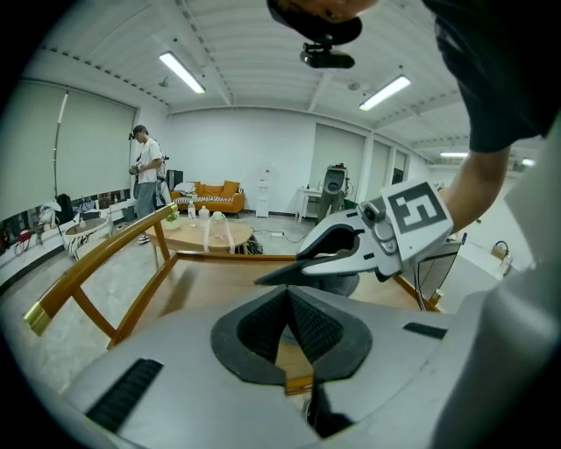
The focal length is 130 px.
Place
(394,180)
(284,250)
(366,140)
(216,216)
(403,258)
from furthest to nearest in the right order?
(394,180), (366,140), (284,250), (216,216), (403,258)

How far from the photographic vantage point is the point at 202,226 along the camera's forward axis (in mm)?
983

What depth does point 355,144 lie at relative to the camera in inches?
122.49

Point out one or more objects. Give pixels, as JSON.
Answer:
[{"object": "slipper", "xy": [340, 284]}]

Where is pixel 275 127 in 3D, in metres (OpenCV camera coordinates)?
(-0.210, -2.305, 2.816)

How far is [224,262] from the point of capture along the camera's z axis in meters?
0.33

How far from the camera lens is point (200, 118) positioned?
2.56m

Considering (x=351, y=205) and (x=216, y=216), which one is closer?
(x=216, y=216)

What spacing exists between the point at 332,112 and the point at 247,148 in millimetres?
2278

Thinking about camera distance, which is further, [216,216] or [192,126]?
[192,126]

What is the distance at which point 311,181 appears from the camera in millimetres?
3338

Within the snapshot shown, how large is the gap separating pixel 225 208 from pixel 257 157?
145.3 cm

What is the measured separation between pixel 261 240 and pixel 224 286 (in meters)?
1.73

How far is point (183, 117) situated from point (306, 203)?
13.161 ft

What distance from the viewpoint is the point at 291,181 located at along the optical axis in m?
3.23

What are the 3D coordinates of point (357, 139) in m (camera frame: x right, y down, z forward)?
(2.030, -2.302, 3.071)

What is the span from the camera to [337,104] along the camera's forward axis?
2.31m

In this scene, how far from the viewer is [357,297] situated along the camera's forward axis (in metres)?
0.27
